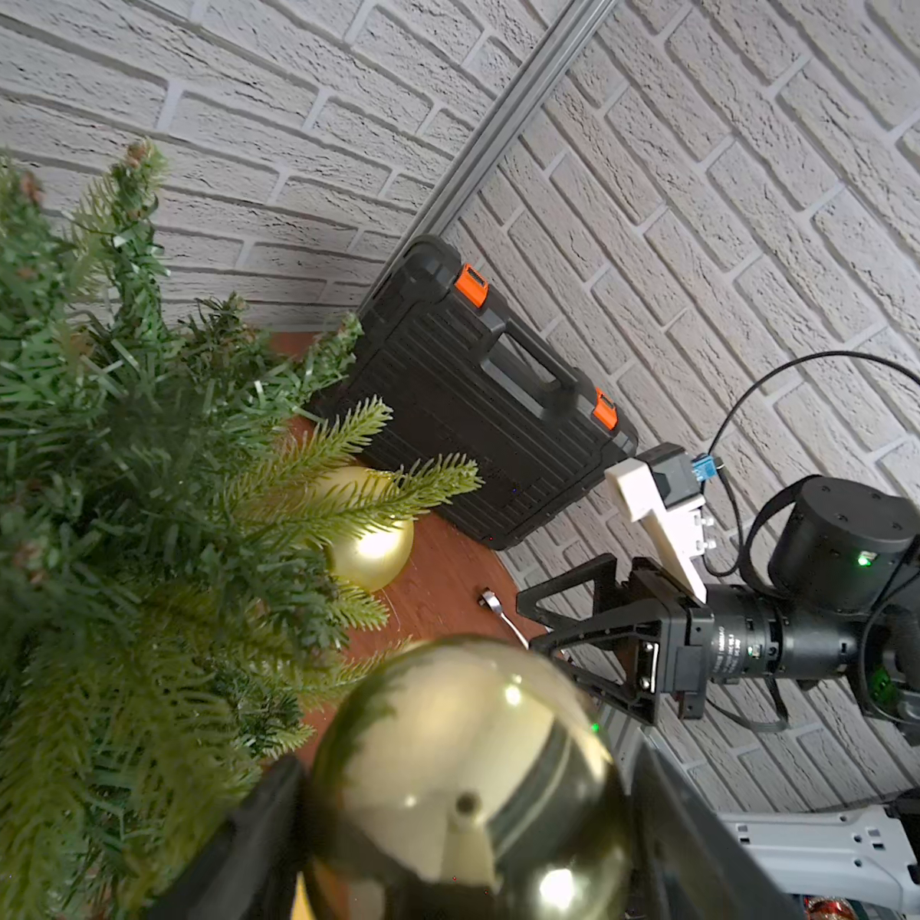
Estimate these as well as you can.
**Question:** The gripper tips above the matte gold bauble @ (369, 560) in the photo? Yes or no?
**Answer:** No.

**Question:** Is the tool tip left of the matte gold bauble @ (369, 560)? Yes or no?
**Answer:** no

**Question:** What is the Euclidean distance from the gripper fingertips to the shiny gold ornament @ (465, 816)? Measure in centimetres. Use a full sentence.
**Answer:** The gap between the jaw tips and the shiny gold ornament @ (465, 816) is about 2.0 centimetres.

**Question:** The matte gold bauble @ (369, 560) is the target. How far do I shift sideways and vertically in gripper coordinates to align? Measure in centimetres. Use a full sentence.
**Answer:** The sideways and vertical offset from the gripper's axis to the matte gold bauble @ (369, 560) is 4.6 centimetres to the left and 4.6 centimetres down.

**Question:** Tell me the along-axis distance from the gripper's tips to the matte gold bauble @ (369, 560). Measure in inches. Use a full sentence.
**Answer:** The remaining forward travel before the fingers are even with the matte gold bauble @ (369, 560) is 4.9 inches.

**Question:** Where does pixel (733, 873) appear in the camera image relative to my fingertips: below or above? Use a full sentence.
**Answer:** Pixel (733, 873) appears below the fingertips in the camera image.

